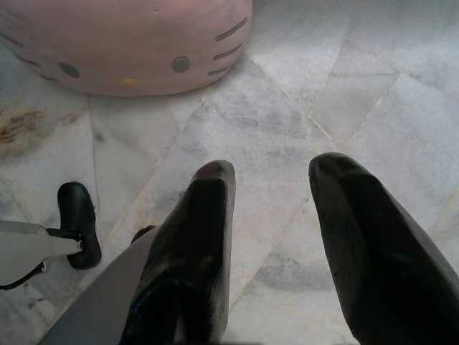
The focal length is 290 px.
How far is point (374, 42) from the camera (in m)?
0.63
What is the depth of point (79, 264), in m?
0.60
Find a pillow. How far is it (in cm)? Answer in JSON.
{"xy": [122, 42], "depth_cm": 43.1}
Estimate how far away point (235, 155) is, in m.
0.63
